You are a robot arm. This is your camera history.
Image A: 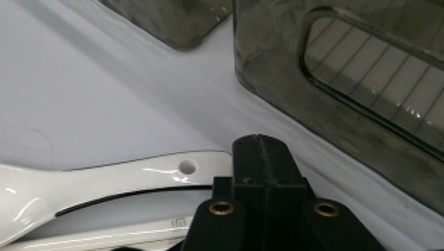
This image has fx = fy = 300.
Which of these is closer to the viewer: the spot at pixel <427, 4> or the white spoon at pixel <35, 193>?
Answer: The spot at pixel <427, 4>
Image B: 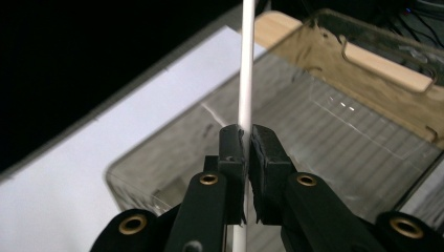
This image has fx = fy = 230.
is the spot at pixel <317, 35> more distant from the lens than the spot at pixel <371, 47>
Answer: Yes
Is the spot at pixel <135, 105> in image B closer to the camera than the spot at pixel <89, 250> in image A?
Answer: No
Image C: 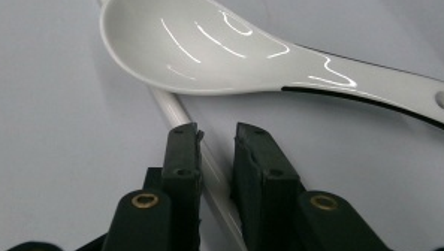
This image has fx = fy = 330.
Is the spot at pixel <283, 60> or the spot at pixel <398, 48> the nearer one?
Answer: The spot at pixel <283, 60>
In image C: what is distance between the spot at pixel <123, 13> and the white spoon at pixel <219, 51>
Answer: 3.0cm
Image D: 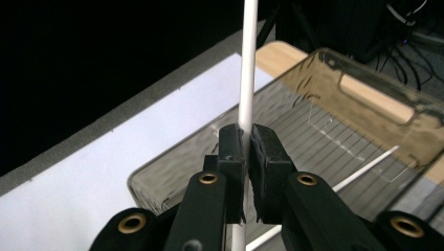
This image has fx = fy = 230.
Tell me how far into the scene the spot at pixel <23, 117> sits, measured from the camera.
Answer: 84.3cm
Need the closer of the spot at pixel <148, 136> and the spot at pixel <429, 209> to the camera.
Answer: The spot at pixel <429, 209>
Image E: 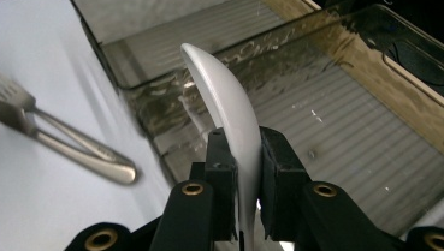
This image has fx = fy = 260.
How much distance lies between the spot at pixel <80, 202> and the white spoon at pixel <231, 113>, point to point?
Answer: 18.7cm
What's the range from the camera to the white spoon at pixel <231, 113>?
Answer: 9.2cm
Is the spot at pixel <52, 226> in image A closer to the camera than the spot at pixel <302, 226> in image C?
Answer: No
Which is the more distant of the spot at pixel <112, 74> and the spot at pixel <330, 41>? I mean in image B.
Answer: The spot at pixel <112, 74>
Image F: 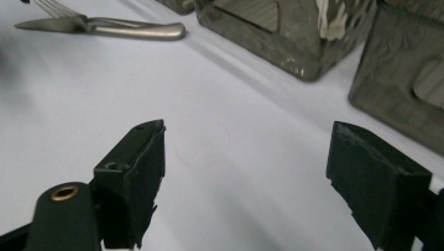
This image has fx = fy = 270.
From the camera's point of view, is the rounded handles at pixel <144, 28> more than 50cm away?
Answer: No
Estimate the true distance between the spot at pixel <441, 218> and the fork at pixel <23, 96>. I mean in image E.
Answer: 40.9cm
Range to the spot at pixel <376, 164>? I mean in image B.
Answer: 21.3cm
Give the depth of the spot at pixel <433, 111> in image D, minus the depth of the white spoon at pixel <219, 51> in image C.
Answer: 11.1cm
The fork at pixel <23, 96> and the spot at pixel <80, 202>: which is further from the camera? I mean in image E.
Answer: The fork at pixel <23, 96>
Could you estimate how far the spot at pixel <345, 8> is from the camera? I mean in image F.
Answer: 17.6cm
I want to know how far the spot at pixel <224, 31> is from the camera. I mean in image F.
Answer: 25.3cm
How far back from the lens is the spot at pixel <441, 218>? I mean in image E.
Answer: 22.1cm
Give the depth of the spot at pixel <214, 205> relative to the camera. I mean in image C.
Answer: 8.9cm
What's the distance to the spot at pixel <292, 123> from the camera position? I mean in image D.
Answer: 30.0cm
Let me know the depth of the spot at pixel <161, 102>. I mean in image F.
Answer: 22.0cm
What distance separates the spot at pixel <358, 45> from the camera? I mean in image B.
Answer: 22.6cm
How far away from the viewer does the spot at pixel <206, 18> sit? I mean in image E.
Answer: 35.2cm
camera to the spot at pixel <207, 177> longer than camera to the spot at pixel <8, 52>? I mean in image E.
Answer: No
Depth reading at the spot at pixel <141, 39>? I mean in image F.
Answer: 28.1cm
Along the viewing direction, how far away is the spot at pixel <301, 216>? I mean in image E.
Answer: 7.2cm
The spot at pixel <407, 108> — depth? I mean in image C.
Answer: 10.4cm
